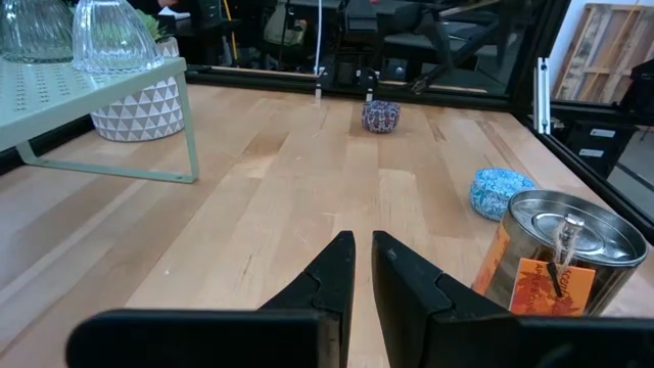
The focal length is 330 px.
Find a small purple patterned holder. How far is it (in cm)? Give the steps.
Position in the image: (380, 118)
Endpoints: (363, 114), (397, 119)
Apparent span = sqrt((397 - 363)^2 + (119 - 114)^2) = 34 px
Physical span: about 5.6 cm
Distance from the camera = focal length * physical span / apparent span = 330 * 5.6 / 34 = 54.4 cm
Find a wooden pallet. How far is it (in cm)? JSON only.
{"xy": [594, 81], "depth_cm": 329.5}
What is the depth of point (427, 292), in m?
0.065
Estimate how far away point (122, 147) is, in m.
0.461
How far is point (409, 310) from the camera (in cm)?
6.9
